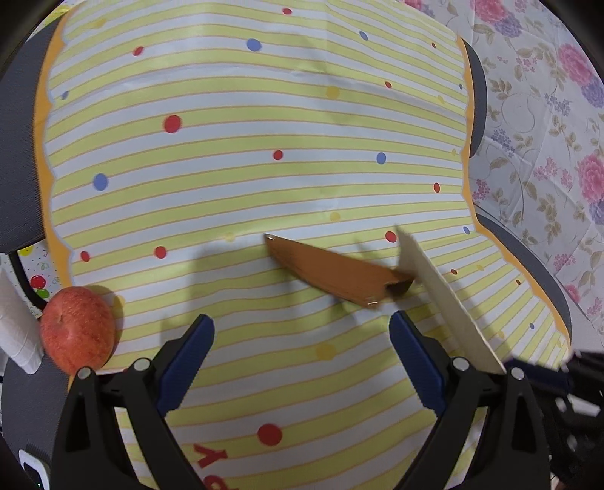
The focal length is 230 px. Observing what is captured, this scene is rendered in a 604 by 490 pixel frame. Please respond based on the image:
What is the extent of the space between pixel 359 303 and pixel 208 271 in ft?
0.450

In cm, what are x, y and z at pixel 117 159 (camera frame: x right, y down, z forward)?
(-14.7, -7.6, 13.1)

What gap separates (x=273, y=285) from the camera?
0.203m

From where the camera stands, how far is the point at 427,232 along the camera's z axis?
276 millimetres

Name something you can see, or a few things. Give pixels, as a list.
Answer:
- red apple [77, 332]

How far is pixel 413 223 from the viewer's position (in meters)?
0.275

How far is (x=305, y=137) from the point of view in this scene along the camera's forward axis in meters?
0.200

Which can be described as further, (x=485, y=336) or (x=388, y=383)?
(x=485, y=336)

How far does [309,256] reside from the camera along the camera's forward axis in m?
0.219

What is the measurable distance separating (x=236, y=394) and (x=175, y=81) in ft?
0.761

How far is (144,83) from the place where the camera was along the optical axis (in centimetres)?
11.2

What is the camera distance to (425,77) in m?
0.211

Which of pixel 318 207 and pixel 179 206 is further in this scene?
pixel 318 207

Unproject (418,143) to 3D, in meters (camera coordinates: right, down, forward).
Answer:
(0.156, -0.148, 0.255)

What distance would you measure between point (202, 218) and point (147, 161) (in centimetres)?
7.4

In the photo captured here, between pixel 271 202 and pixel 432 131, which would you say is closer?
pixel 271 202

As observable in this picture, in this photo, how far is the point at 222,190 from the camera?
190mm

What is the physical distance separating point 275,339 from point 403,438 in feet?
0.383
